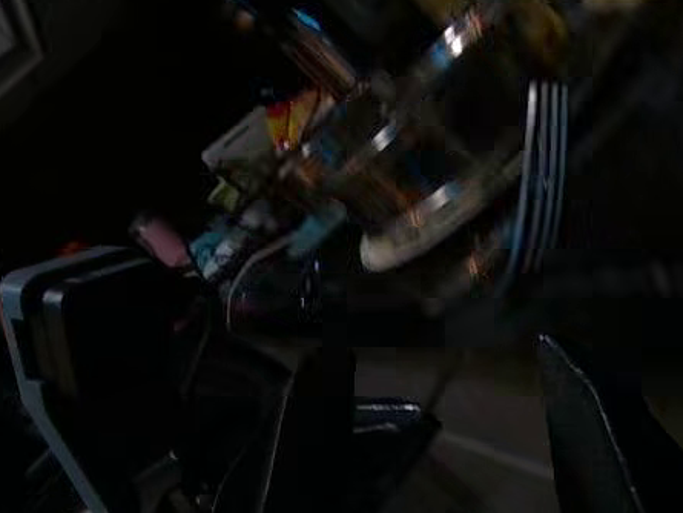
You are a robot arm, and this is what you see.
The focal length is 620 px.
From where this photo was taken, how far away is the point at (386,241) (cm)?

35.4 centimetres

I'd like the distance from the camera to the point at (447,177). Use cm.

30.9 centimetres

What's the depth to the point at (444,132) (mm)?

297 millimetres

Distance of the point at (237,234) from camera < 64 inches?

yes

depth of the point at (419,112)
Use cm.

29.2 centimetres

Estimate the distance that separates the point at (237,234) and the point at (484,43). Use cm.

76.0 centimetres

